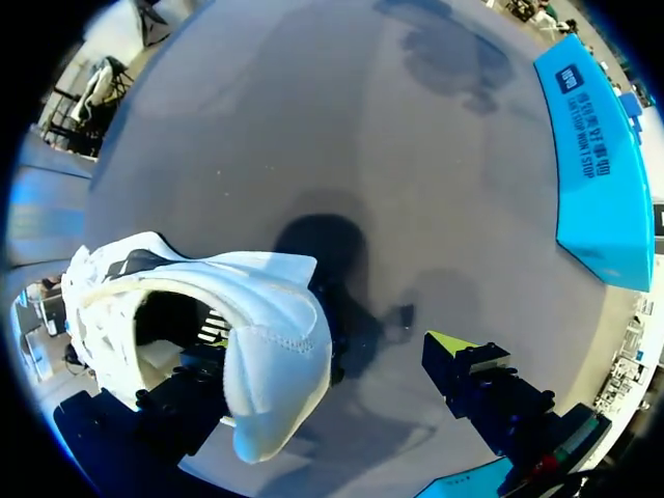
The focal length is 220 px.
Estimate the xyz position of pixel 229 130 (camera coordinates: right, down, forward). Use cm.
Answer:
(-10.1, -10.8, 14.7)

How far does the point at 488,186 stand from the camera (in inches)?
6.46

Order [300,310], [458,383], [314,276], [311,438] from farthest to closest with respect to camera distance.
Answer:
1. [311,438]
2. [314,276]
3. [300,310]
4. [458,383]

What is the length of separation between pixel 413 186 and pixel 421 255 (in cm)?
5.5

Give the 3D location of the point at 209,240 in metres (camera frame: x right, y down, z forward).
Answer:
(-0.111, -0.012, 0.152)

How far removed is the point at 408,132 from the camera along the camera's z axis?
6.18 inches

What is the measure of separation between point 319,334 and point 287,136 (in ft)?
0.48

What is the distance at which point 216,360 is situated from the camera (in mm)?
63

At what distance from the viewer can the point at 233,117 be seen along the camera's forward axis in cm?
14.6

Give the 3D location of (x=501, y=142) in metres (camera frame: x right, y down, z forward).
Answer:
(0.162, -0.118, 0.163)

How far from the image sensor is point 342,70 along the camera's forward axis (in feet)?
0.49

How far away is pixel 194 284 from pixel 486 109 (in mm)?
287

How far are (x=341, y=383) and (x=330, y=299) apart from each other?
79 mm

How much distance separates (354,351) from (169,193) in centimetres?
21.6

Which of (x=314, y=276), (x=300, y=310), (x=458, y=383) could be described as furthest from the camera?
(x=314, y=276)

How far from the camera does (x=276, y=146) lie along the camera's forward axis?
0.496 feet

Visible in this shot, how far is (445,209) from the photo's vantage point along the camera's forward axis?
0.534 ft

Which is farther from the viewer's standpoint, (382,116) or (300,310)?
(382,116)

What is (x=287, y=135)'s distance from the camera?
0.496ft

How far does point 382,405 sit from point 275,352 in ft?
0.53

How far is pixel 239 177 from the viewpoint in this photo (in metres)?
0.15

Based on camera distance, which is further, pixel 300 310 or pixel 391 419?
pixel 391 419
